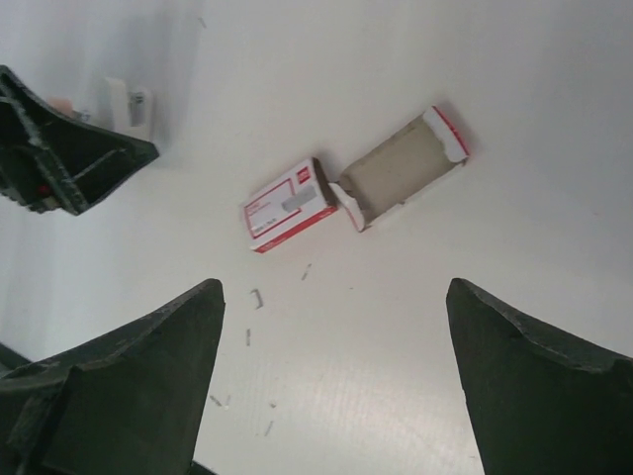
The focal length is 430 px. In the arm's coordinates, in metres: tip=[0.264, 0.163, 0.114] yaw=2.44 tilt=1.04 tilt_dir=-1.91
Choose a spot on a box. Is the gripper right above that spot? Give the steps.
Box: pixel (294, 202)
Going straight down, the gripper lands at: (433, 275)
Gap right in the image: about -0.087 m
Gap up in the image: about 0.046 m
Image right, in the arm's axes = (cos(yaw), sin(yaw)) = (cos(2.44), sin(2.44)) = (-0.764, 0.645)
Image up, in the arm's axes = (-sin(yaw), cos(yaw)) = (-0.645, -0.764)
Move = gap right * image right + gap up * image up = -0.087 * (-0.764, 0.645) + 0.046 * (-0.645, -0.764) = (0.037, -0.091) m
New position = tip + move = (0.264, 0.163) + (0.037, -0.091) = (0.301, 0.072) m
Distance to move = sqrt(0.037^2 + (-0.091)^2) = 0.098 m
Lined up (within 0.02 m)? 0.098 >= 0.02, so no
